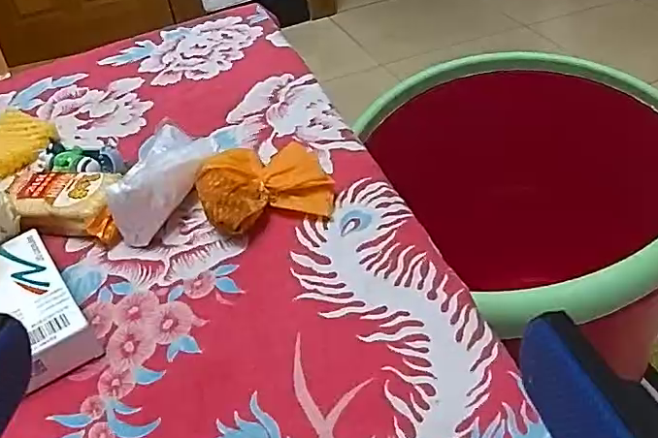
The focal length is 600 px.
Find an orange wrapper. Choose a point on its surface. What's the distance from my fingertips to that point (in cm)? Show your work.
Where the fingertips would meet: at (277, 311), depth ≈ 12.9 cm
Orange wrapper: at (235, 189), depth ≈ 29.0 cm
Ahead = object depth − fingertip depth = 29.0 − 12.9 = 16.1 cm
Right of the fingertips ≈ -1.9 cm
Down from the fingertips ≈ -1.6 cm
Straight-line distance = √(ahead² + right² + down²) = √(16.1² + (-1.9)² + (-1.6)²) = 16.3 cm
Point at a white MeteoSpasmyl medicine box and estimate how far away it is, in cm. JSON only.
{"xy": [15, 280], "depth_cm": 25.9}
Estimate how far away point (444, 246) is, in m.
0.49
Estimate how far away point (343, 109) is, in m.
1.50
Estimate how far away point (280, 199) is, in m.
0.30
